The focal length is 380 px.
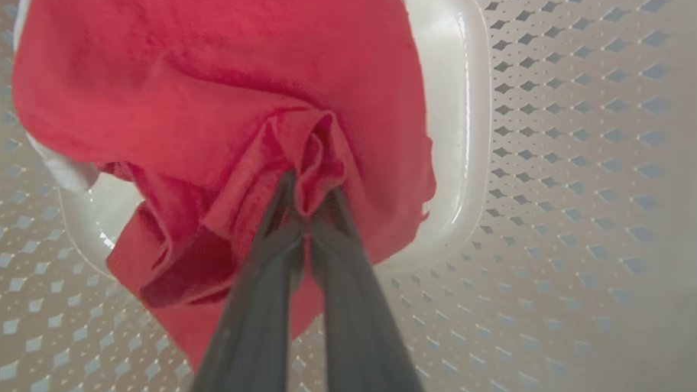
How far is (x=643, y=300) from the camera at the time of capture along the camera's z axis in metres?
0.165

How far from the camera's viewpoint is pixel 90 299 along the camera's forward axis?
0.609 ft

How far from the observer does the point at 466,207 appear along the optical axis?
268 millimetres

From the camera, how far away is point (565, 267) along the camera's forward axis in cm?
20.1

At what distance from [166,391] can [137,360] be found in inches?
0.83

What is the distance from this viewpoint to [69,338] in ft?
0.544

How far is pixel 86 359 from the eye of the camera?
16.6 centimetres

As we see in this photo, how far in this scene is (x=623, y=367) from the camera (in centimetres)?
16.0

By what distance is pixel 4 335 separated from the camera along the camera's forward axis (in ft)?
0.471

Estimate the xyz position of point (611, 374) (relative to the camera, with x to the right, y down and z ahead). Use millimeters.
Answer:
(104, 71, 162)

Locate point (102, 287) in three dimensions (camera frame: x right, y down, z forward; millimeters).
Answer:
(-133, 50, 196)

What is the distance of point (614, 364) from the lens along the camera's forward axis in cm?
16.3

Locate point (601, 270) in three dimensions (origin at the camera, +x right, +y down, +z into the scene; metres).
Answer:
(0.115, 0.034, 0.184)

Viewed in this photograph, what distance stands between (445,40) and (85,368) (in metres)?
0.267

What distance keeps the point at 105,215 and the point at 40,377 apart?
0.090 m
